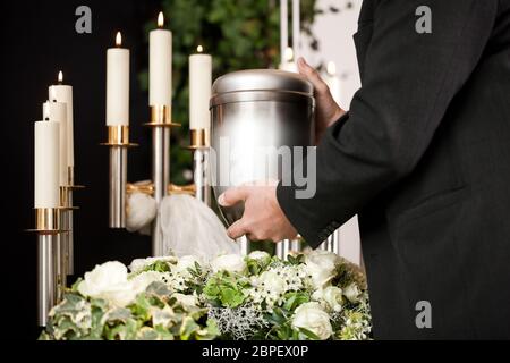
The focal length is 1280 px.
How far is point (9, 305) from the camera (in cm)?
376.9
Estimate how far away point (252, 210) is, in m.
2.269
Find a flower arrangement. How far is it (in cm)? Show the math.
Position in the image: (217, 301)
Edges: (53, 307), (366, 294)
Apparent size = sqrt((366 - 53)**2 + (307 - 294)**2) = 313 px
Real size ~ 53.2 cm
Depth = focal length * real size / apparent size = 1280 * 53.2 / 313 = 217.6 cm
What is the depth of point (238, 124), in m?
2.316
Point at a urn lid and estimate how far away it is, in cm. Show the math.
Position in the image: (261, 86)
Edges: (212, 87), (312, 85)
Apparent size = sqrt((312 - 212)**2 + (87 - 85)**2) = 100 px
Real size ~ 18.0 cm
Depth = focal length * real size / apparent size = 1280 * 18.0 / 100 = 230.4 cm
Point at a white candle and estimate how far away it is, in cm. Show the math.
Position in the image: (66, 99)
Edges: (59, 73), (74, 165)
Apparent size = sqrt((74 - 59)**2 + (165 - 73)**2) = 93 px
Real size ~ 21.3 cm
Depth = focal length * real size / apparent size = 1280 * 21.3 / 93 = 293.2 cm
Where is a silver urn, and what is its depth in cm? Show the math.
Position in the image: (256, 127)
Edges: (221, 211), (285, 72)
Apparent size = sqrt((285 - 221)**2 + (211 - 72)**2) = 153 px
Real size ~ 27.6 cm
Depth = focal length * real size / apparent size = 1280 * 27.6 / 153 = 230.9 cm
